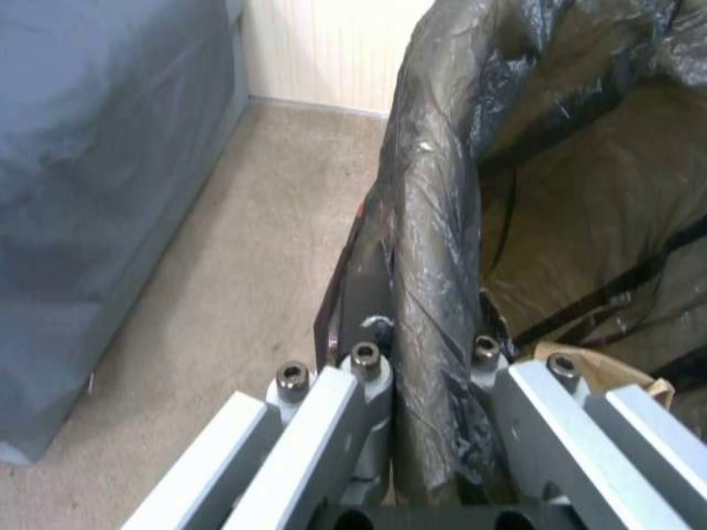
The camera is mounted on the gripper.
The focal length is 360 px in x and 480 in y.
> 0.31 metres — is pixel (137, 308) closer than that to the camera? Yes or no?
no
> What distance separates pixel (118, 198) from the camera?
0.488 metres
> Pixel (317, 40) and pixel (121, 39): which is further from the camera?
pixel (317, 40)
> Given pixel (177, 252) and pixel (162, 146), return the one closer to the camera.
pixel (162, 146)
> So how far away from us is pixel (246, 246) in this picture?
0.713 metres
